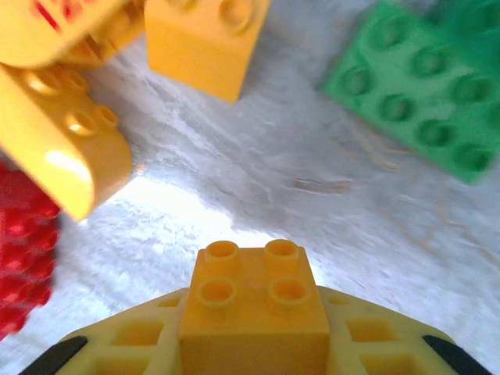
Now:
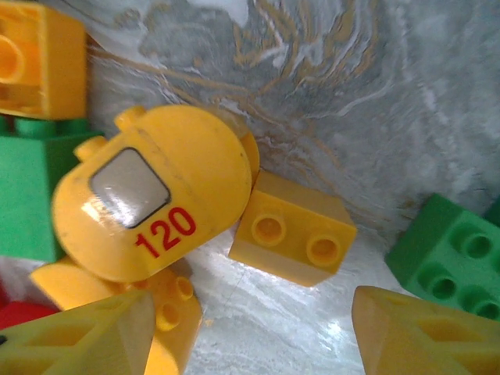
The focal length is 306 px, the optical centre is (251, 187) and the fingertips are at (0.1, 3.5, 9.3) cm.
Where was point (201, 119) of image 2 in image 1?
out of view
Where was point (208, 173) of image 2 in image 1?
out of view
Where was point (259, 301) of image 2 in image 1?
[190, 140]
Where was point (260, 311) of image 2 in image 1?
[191, 152]
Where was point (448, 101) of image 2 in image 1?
out of view
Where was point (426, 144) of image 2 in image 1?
out of view
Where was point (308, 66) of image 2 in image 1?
out of view
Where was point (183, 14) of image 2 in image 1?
out of view
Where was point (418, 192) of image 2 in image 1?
[348, 8]
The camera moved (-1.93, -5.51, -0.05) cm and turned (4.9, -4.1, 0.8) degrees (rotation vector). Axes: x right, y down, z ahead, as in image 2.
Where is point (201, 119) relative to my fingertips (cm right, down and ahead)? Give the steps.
Same point in image 1: out of view, so can't triangulate
Depth ≈ 7.9 cm
Right of the camera = (x − centre x) × depth / focal length = (201 − 251) × 7.9 / 306 = -1.3 cm
Down from the camera = (y − centre y) × depth / focal length = (119 − 187) × 7.9 / 306 = -1.8 cm
From the fingertips = (right, down, depth) − fingertips = (-1.3, -1.8, 7.9) − (0.1, 3.5, 9.3) = (-1.4, -5.3, -1.4) cm
Would the fingertips close on that exact spot? no
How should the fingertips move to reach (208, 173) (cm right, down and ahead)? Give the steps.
Same point in image 1: out of view, so can't triangulate
Depth ≈ 8.1 cm
Right of the camera = (x − centre x) × depth / focal length = (208 − 251) × 8.1 / 306 = -1.1 cm
Down from the camera = (y − centre y) × depth / focal length = (173 − 187) × 8.1 / 306 = -0.4 cm
From the fingertips = (right, down, depth) − fingertips = (-1.1, -0.4, 8.1) − (0.1, 3.5, 9.3) = (-1.2, -3.9, -1.2) cm
Would the fingertips close on that exact spot? no
